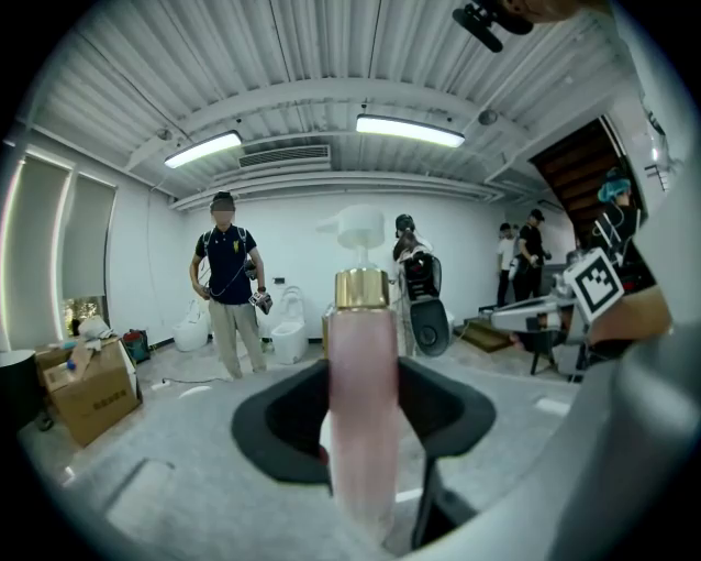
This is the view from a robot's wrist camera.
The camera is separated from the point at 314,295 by 7.4 feet.
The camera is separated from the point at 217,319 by 3.4 feet.
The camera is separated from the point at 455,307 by 8.0 feet.
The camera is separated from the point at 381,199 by 7.5 feet.
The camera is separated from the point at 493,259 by 8.2 feet.
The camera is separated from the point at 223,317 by 3.5 feet.
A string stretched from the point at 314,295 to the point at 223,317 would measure 4.2 feet.
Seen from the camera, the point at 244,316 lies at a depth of 3.7 feet.
